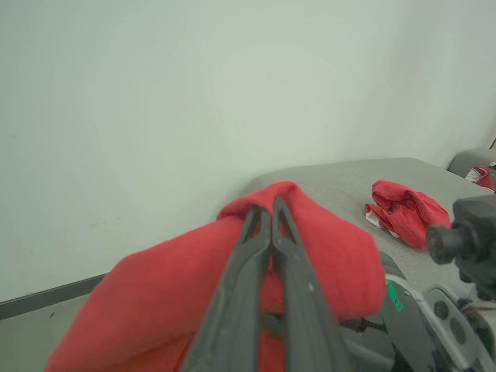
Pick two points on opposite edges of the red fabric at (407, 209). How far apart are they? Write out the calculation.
Real span ≈ 9.4 cm
Edges: (392, 231), (420, 192)
Span in the image = √((420 - 392)² + (231 - 192)²) = 48 px
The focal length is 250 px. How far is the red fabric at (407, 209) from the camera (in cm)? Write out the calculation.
Distance = focal length × real span / span in the image = 250 × 9.4 / 48 = 49.0 cm
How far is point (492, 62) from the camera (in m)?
1.383
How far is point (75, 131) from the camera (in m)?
0.440
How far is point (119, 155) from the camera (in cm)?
50.8
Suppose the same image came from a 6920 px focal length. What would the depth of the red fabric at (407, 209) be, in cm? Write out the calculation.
Distance = focal length × real span / span in the image = 6920 × 9.4 / 48 = 1355.2 cm
